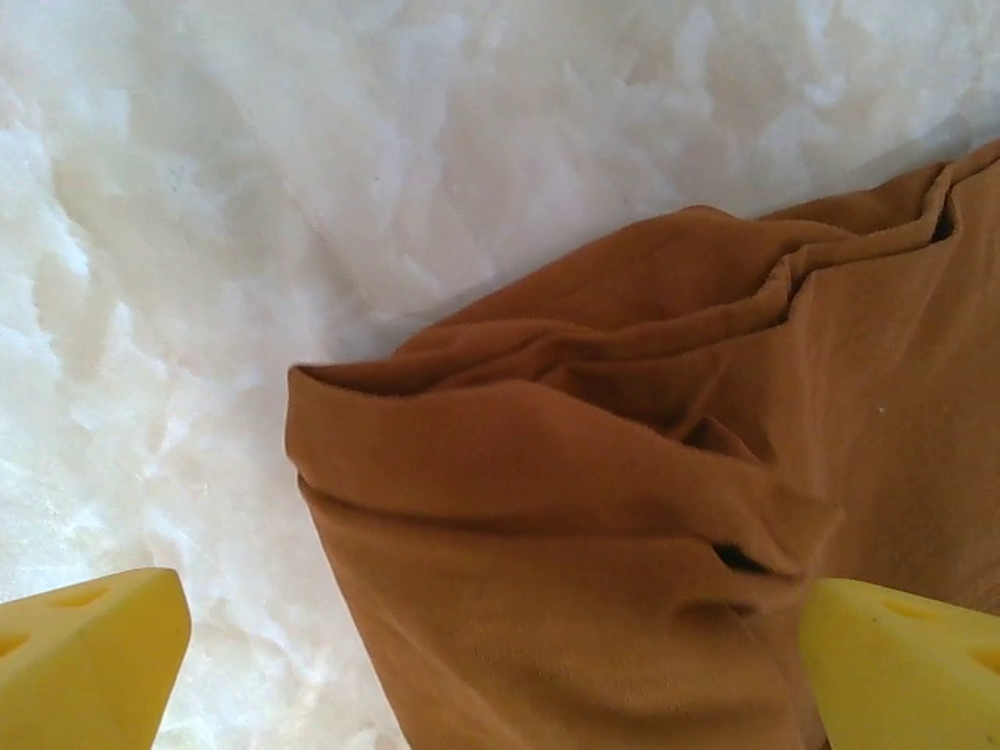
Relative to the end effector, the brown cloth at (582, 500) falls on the right.
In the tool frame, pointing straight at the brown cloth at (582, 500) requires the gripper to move down.
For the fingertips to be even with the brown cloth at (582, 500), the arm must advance 74 millimetres.
